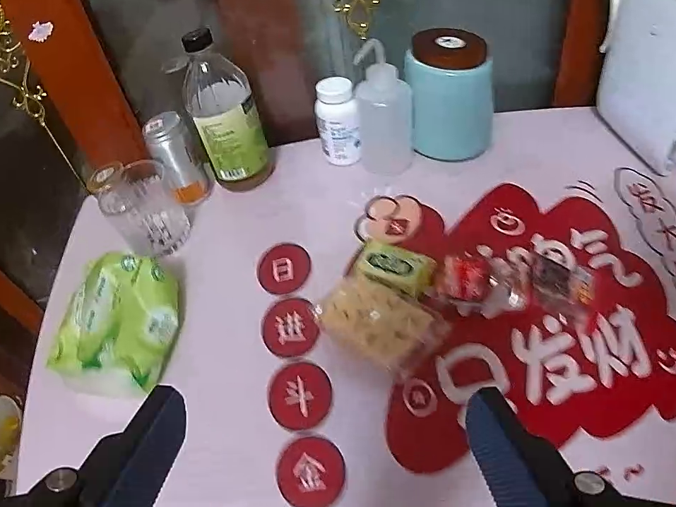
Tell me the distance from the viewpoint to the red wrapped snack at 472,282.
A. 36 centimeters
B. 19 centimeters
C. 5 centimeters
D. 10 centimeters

A. 36 centimeters

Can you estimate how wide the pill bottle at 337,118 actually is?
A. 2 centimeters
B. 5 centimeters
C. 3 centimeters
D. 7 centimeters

B. 5 centimeters

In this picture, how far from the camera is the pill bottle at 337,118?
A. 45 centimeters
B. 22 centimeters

A. 45 centimeters

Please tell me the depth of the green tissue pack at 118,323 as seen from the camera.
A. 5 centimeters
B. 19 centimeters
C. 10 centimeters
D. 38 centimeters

D. 38 centimeters

